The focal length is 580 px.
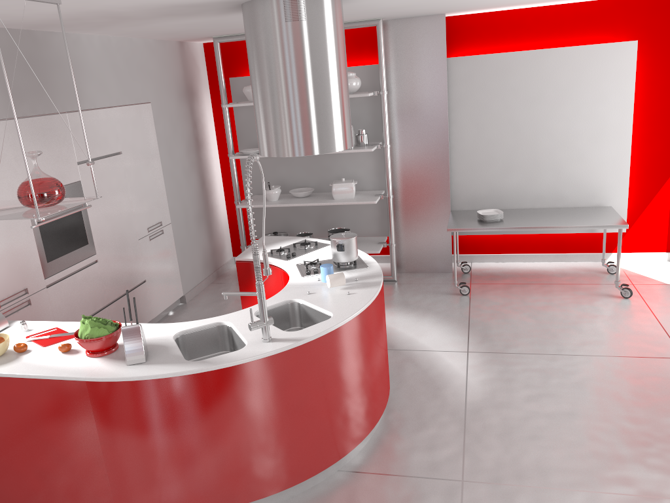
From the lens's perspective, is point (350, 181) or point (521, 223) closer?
point (521, 223)

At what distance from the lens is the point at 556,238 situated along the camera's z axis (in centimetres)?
624

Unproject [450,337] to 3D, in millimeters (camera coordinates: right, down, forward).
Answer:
(946, 704, 4751)

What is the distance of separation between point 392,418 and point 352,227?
9.92ft

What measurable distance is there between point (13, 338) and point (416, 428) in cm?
240

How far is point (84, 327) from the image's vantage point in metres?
2.86

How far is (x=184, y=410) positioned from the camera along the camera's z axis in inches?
107

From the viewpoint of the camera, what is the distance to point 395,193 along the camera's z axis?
612 centimetres

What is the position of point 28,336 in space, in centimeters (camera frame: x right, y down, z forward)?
(-170, 47, 321)

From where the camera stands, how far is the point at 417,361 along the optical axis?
174 inches

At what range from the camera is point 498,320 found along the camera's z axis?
4.99 m

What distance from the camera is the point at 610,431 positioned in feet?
11.2

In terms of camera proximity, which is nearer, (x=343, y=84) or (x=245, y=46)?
(x=343, y=84)

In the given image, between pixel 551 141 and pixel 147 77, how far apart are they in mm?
3908

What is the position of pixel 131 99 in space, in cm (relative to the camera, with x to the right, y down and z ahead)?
(-180, -135, 515)

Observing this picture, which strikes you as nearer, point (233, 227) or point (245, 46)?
point (245, 46)

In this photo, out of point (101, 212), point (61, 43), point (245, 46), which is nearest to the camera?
point (61, 43)

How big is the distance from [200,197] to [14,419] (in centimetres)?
379

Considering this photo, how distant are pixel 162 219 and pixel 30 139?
1.76m

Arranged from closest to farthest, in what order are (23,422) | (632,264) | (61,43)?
(23,422)
(61,43)
(632,264)

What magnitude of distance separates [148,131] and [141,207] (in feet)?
2.42

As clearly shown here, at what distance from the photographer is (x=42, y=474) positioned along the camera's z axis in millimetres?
2958

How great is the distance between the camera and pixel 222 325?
3204 mm
